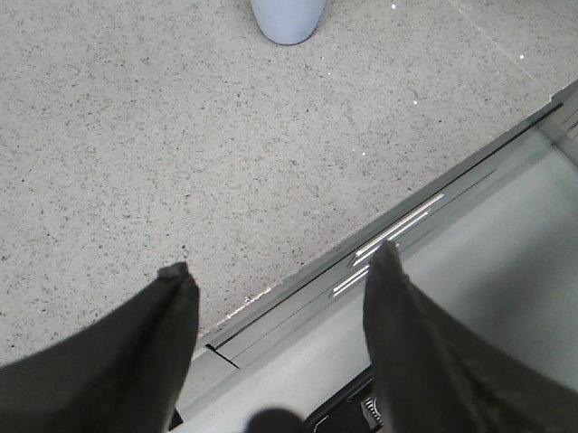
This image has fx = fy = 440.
From the lens, pixel 273,229 is about 342 millimeters away.
In this image, the depth of pixel 524,98 is roughly 392 millimeters.
The depth of pixel 251,159 is 363 millimeters.
